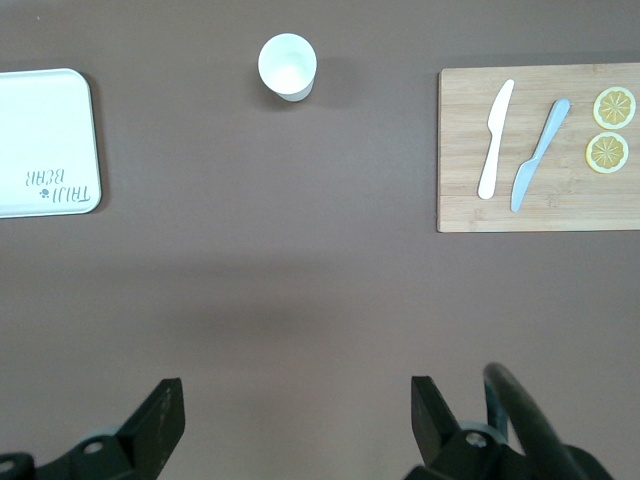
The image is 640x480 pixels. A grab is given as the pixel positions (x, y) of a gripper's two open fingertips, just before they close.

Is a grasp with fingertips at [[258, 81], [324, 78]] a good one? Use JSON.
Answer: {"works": true}

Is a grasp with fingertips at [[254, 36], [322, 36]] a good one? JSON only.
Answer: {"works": false, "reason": "slips"}

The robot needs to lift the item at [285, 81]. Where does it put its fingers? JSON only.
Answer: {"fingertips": [[260, 86], [321, 61]]}

